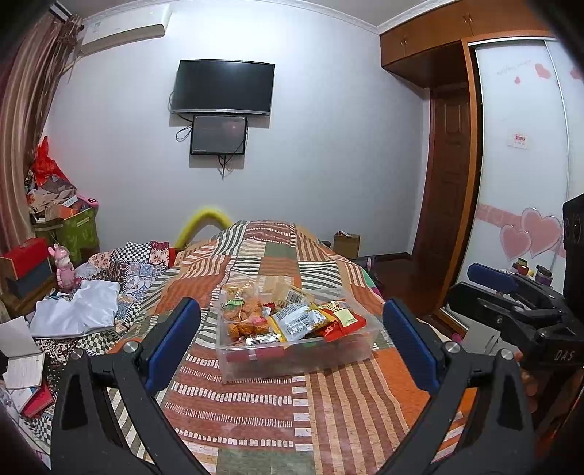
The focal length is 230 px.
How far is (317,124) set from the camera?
165.3cm

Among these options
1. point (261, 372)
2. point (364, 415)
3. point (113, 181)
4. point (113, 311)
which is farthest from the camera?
point (113, 181)

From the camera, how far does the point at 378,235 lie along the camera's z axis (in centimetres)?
220.5

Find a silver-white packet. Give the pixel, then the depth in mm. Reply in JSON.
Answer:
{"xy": [298, 322], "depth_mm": 314}

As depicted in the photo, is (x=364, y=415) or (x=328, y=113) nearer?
(x=364, y=415)

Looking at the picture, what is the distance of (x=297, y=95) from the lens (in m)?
1.524

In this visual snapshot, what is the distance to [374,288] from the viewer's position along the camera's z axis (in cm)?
70.5

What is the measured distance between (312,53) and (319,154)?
92.6 centimetres

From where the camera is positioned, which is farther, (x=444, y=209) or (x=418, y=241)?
(x=418, y=241)

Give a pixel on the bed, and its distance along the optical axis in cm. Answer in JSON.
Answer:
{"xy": [329, 409], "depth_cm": 23.0}

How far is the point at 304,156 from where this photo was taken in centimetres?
171.2

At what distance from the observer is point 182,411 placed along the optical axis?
0.668ft

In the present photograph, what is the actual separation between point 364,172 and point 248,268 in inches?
64.61

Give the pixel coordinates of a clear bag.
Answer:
(243, 314)

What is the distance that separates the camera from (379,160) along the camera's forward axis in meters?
1.929

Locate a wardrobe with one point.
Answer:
(522,146)

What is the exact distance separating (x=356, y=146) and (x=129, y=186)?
190.2 cm

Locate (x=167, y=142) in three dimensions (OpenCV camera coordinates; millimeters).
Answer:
(-912, -679, 1353)

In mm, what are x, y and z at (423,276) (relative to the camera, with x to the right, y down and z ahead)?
(1378, 420, 2051)

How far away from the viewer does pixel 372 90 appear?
168.2cm

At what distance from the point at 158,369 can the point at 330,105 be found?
1.964 m
